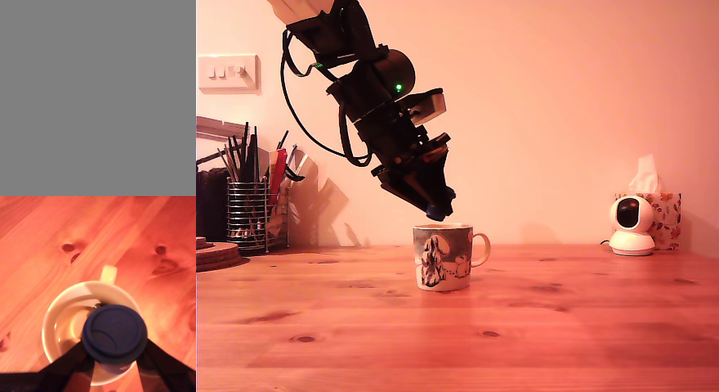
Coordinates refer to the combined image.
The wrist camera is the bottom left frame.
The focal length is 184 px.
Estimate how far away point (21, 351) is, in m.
0.212
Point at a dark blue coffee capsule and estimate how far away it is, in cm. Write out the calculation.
Pixel: (115, 333)
Edges: (89, 315), (140, 355)
Size in the image = √((140 − 89)² + (355 − 315)²) = 65 px
Physical size ≈ 3.5 cm
Distance from the camera = focal length × physical size ÷ size in the image = 184 × 3.5 ÷ 65 = 9.9 cm
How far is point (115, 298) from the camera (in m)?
0.169
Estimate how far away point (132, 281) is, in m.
0.247
